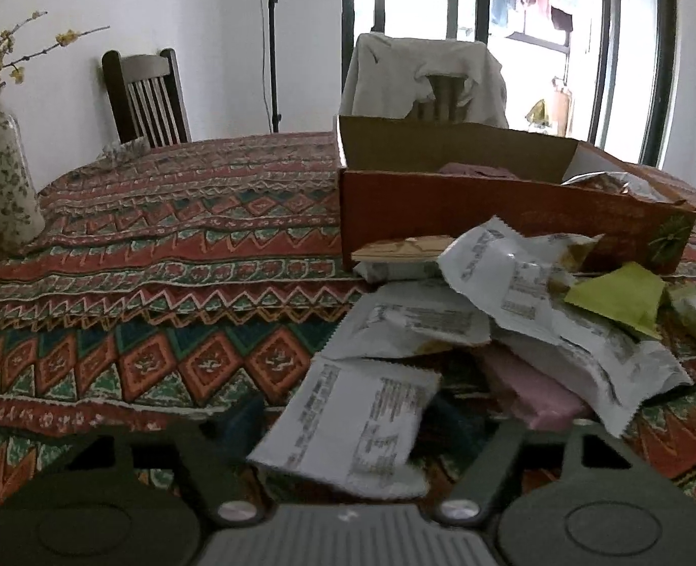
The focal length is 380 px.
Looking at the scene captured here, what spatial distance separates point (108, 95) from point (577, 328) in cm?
92.5

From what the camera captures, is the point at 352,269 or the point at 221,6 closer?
the point at 352,269

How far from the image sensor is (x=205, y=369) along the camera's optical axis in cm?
18.1

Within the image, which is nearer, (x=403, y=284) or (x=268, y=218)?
(x=403, y=284)

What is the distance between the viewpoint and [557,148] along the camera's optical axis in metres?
0.422

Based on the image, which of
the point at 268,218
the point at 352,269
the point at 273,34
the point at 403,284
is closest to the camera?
the point at 403,284

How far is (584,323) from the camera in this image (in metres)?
0.157

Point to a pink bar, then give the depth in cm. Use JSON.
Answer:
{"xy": [535, 390], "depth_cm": 14.4}

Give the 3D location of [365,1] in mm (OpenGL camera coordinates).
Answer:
(87, 1481, -1593)

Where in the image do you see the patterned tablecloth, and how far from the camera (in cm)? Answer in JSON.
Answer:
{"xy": [159, 285], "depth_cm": 24.3}

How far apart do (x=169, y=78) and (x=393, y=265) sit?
1102mm

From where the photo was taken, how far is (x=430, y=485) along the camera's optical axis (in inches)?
5.01

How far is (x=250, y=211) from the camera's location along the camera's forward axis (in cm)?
34.5

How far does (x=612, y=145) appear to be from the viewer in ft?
6.909

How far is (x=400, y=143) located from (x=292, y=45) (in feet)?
5.120

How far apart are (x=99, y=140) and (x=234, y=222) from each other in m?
0.597

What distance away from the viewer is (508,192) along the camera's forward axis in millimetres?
222

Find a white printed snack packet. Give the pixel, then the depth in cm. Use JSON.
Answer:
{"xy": [353, 425], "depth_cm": 14.2}

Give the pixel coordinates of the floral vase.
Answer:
(0, 171)

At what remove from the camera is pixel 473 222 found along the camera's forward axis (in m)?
0.236

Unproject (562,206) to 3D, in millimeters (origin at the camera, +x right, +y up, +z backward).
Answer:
(147, 55, -228)
